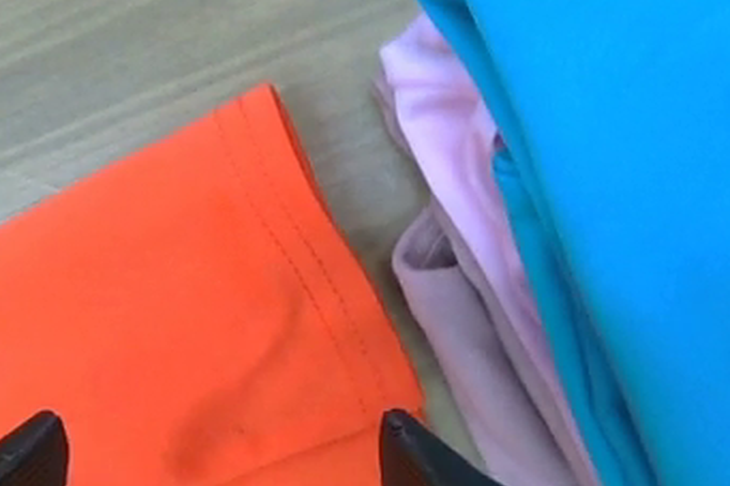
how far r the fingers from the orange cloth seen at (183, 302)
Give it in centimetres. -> Approximately 10.1 cm.
